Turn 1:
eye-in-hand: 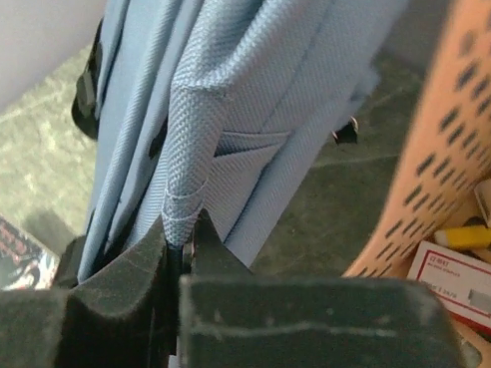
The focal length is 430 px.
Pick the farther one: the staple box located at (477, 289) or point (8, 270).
point (8, 270)

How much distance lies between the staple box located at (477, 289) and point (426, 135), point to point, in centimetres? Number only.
14.3

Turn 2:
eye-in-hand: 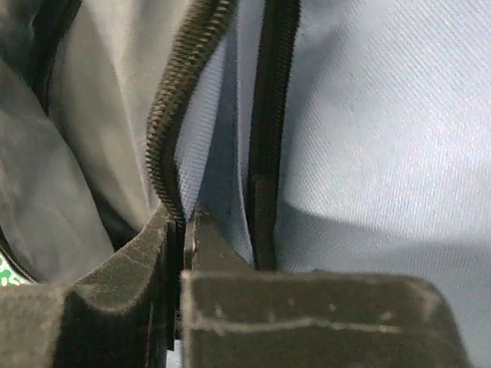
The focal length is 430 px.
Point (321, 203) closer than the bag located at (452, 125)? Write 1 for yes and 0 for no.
0

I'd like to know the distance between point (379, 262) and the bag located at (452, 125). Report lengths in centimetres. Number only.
5.0

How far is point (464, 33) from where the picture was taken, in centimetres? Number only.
11.9

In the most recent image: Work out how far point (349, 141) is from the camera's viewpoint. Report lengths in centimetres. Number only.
14.3

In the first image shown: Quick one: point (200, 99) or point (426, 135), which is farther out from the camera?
point (426, 135)

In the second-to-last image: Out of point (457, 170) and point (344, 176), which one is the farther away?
point (344, 176)

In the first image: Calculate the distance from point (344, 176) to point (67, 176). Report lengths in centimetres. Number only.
27.8

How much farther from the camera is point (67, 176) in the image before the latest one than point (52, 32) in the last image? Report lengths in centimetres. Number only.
18.5

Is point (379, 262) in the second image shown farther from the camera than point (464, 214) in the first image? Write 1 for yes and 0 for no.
0

